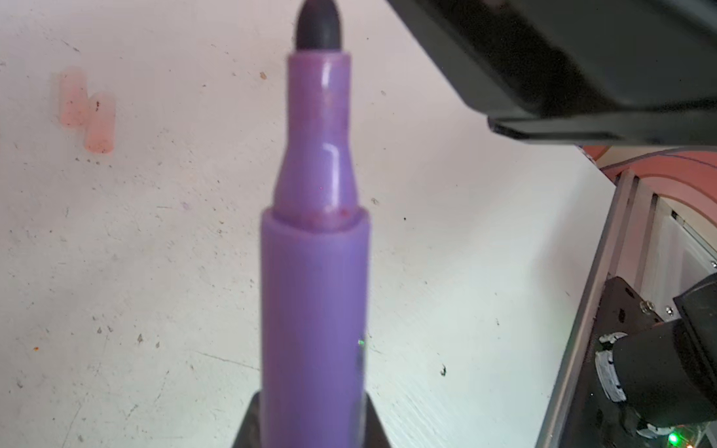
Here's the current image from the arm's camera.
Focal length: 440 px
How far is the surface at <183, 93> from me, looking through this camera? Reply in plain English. The surface at <183, 93> appears at a camera distance of 30.5 cm.
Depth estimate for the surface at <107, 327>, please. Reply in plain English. From the lens, the surface at <107, 327> is about 22.1 cm away.
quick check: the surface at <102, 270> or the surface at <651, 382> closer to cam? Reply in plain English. From the camera's viewpoint, the closer of the surface at <102, 270> and the surface at <651, 382> is the surface at <102, 270>.
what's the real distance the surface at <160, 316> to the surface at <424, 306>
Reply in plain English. Going straight from the surface at <160, 316> to the surface at <424, 306> covers 18.4 cm.
